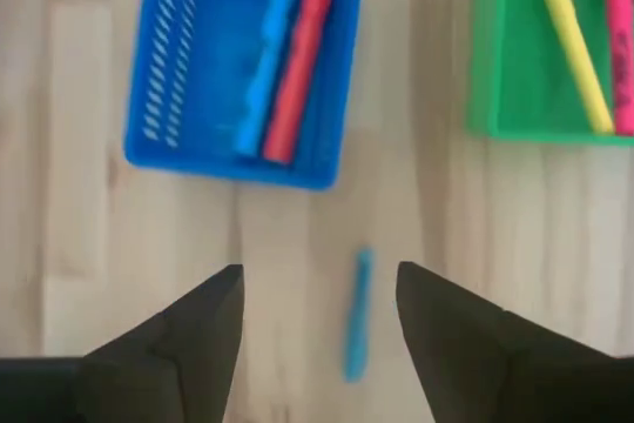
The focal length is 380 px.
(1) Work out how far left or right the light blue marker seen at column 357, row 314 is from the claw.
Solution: Right: 3.7 centimetres.
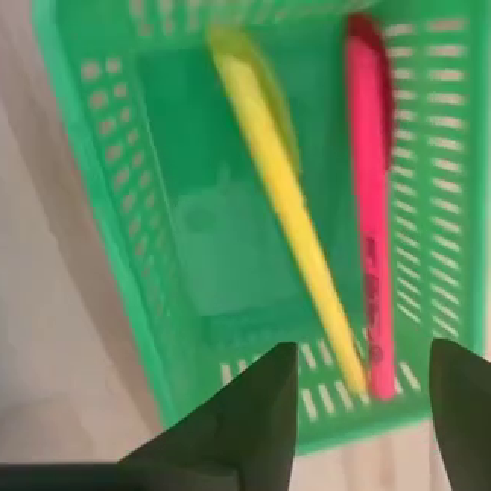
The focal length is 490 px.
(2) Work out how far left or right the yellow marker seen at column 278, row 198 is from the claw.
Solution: Left: 2.5 centimetres.
